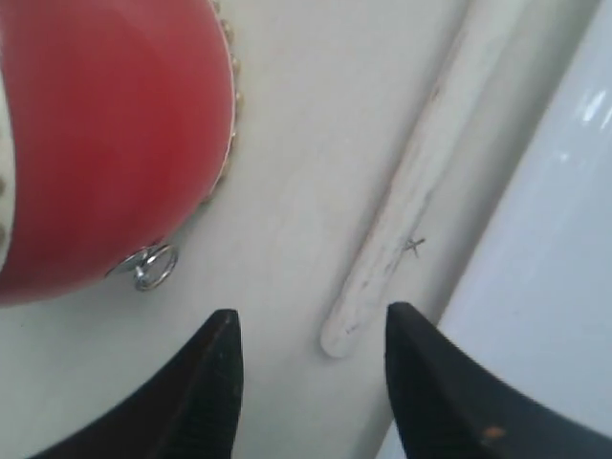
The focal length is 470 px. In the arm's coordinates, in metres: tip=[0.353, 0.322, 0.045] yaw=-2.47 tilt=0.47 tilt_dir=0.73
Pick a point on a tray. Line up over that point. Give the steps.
Tray: at (559, 288)
Going straight down, the gripper lands at: (380, 255)
Error right in the picture: about 0.057 m
Error up in the picture: about 0.002 m
Picture right, in the arm's axes = (cos(yaw), sin(yaw)) = (cos(-2.47), sin(-2.47)) = (-0.783, -0.622)
Picture up, in the arm's axes = (-sin(yaw), cos(yaw)) = (0.622, -0.783)
Move = error right * picture right + error up * picture up = 0.057 * (-0.783, -0.622) + 0.002 * (0.622, -0.783) = (-0.043, -0.037) m
New position = tip + move = (0.353, 0.322) + (-0.043, -0.037) = (0.310, 0.285) m
Distance to move = sqrt((-0.043)^2 + (-0.037)^2) = 0.057 m
Lined up before moving (within 0.02 m)? 0.057 >= 0.02, so no
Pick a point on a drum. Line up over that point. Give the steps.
Drum: at (97, 143)
Going straight down, the gripper lands at: (380, 255)
Error right in the picture: about -0.050 m
Error up in the picture: about 0.048 m
Picture right, in the arm's axes = (cos(yaw), sin(yaw)) = (cos(-2.47), sin(-2.47)) = (-0.783, -0.622)
Picture up, in the arm's axes = (-sin(yaw), cos(yaw)) = (0.622, -0.783)
Move = error right * picture right + error up * picture up = -0.050 * (-0.783, -0.622) + 0.048 * (0.622, -0.783) = (0.069, -0.006) m
New position = tip + move = (0.353, 0.322) + (0.069, -0.006) = (0.422, 0.316) m
Distance to move = sqrt(0.069^2 + (-0.006)^2) = 0.069 m
Lined up before moving (within 0.02 m)? 0.069 >= 0.02, so no
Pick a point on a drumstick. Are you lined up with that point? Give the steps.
Drumstick: at (402, 211)
Going straight down, the gripper lands at: (380, 255)
Error right in the picture: about 0.006 m
Error up in the picture: about 0.017 m
Picture right, in the arm's axes = (cos(yaw), sin(yaw)) = (cos(-2.47), sin(-2.47)) = (-0.783, -0.622)
Picture up, in the arm's axes = (-sin(yaw), cos(yaw)) = (0.622, -0.783)
Move = error right * picture right + error up * picture up = 0.006 * (-0.783, -0.622) + 0.017 * (0.622, -0.783) = (0.006, -0.017) m
New position = tip + move = (0.353, 0.322) + (0.006, -0.017) = (0.359, 0.305) m
Distance to move = sqrt(0.006^2 + (-0.017)^2) = 0.018 m
Lined up (within 0.02 m)? 0.018 < 0.02, so yes
